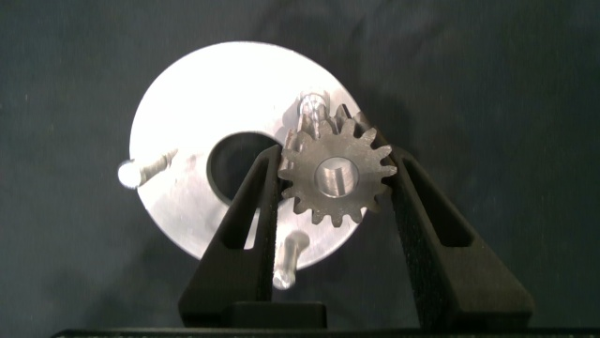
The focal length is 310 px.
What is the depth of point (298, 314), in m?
0.060
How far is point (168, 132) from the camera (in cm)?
16.4
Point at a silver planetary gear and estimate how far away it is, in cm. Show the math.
Position in the image: (332, 168)
Edge pixels: (288, 136), (375, 201)
Apparent size = √((375 - 288)² + (201 - 136)²) = 109 px
True size ≈ 3.8 cm
Depth = focal length × true size / apparent size = 310 × 3.8 / 109 = 10.8 cm
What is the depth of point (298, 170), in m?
0.103
